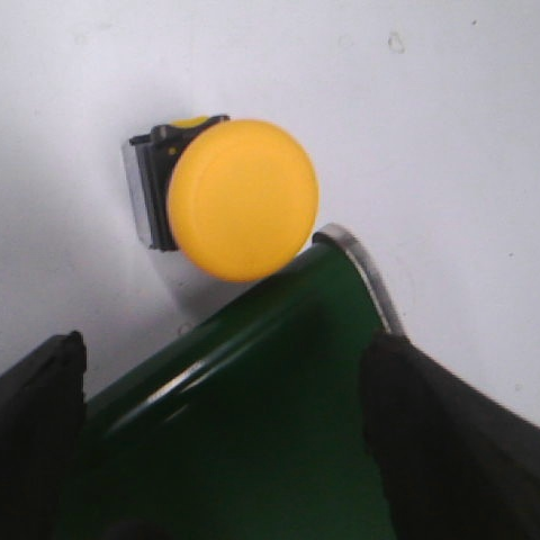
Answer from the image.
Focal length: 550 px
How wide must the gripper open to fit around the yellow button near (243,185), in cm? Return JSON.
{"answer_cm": 3.8}

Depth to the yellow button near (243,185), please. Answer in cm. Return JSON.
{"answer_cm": 13.2}

